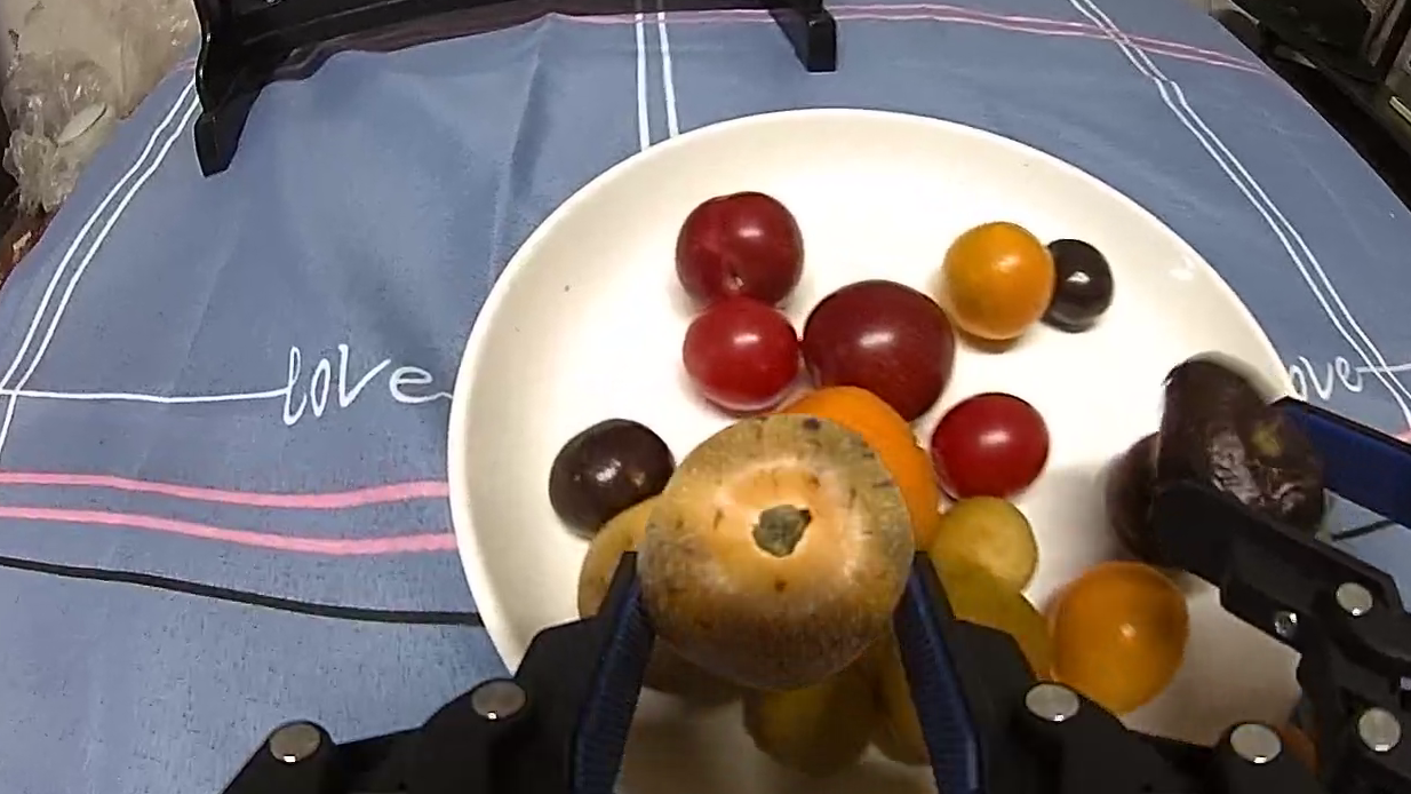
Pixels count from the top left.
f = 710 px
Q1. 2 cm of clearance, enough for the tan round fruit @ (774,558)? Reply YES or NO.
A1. NO

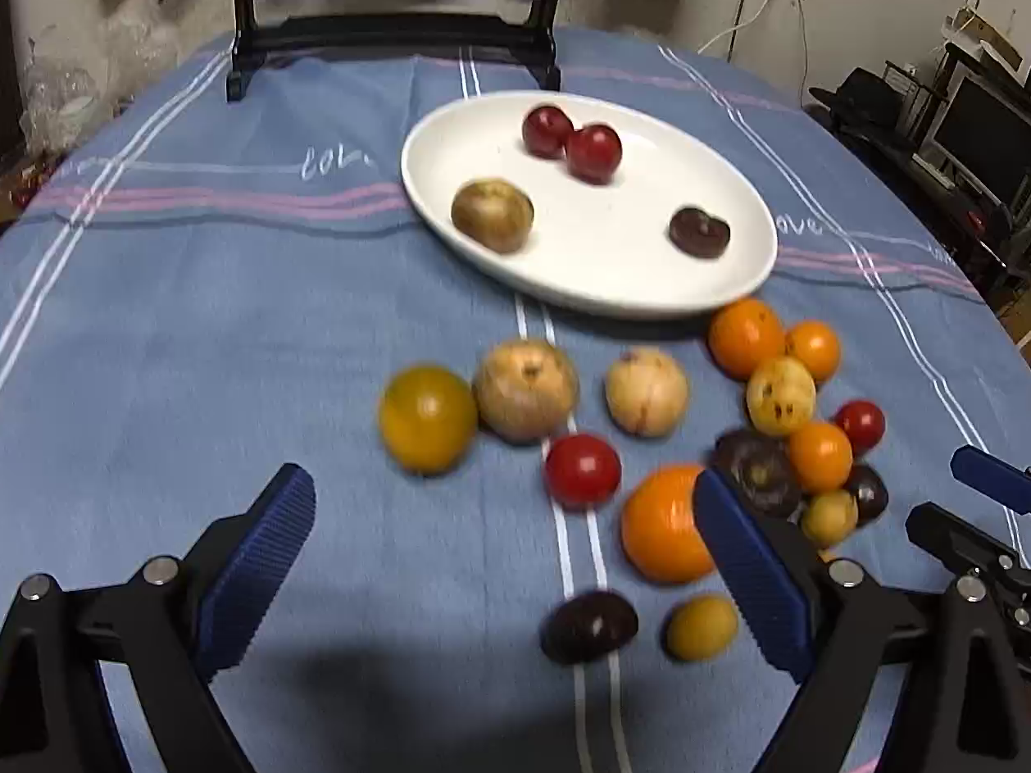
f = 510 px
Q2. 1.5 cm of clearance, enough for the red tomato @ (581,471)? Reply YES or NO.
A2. NO

